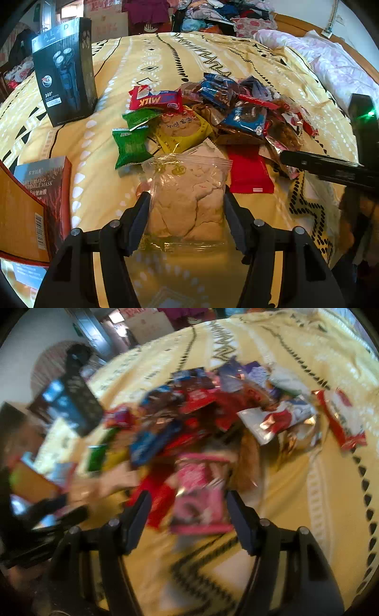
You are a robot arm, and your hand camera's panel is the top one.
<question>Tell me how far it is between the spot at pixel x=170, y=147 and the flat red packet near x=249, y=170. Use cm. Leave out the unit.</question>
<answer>10.6</answer>
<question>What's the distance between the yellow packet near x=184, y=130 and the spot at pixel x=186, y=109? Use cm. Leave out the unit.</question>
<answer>5.3</answer>
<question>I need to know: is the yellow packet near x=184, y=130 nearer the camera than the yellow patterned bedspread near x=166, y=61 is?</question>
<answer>Yes</answer>
